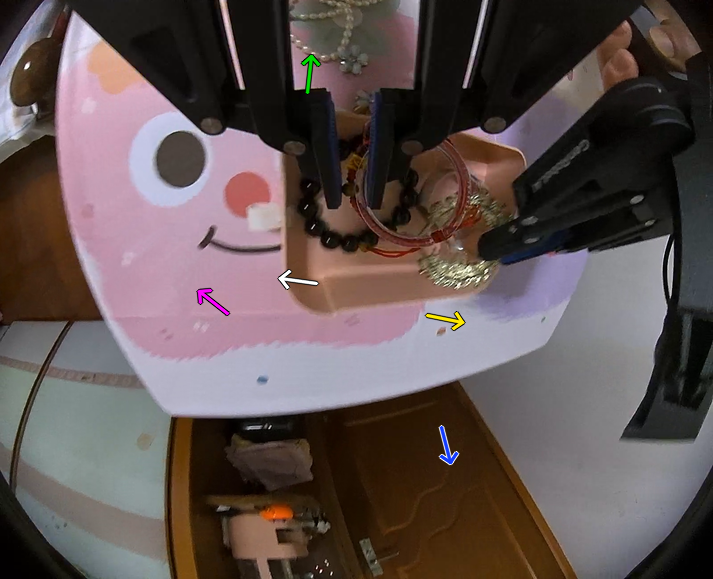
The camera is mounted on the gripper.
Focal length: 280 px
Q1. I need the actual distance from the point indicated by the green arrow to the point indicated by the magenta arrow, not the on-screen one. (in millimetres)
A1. Just about 201 mm.

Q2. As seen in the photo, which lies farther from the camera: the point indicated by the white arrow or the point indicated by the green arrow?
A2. I think the point indicated by the white arrow.

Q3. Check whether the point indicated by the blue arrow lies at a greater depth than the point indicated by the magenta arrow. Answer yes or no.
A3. Yes.

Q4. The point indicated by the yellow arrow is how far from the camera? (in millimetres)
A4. I'd say 314 mm.

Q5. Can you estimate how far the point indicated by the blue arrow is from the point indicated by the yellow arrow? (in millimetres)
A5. Somewhere around 1190 mm.

